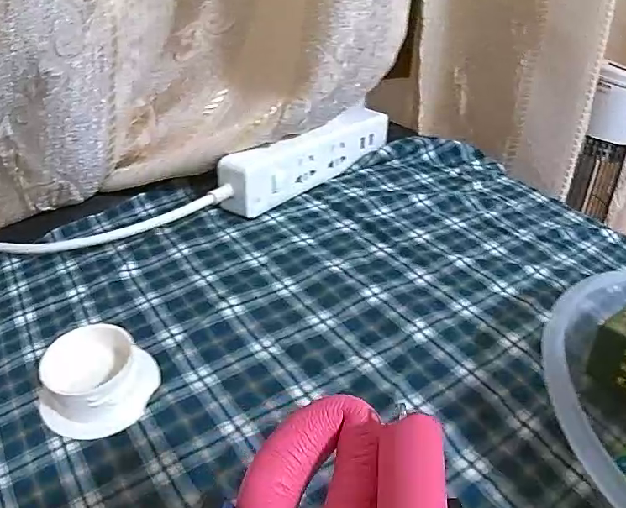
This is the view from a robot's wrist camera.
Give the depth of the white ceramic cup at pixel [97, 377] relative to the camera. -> About 22.2 cm
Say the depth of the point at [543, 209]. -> About 41.9 cm
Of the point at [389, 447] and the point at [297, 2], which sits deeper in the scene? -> The point at [297, 2]
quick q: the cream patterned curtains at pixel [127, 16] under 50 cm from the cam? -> Yep
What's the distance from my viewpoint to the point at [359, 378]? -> About 24.6 cm
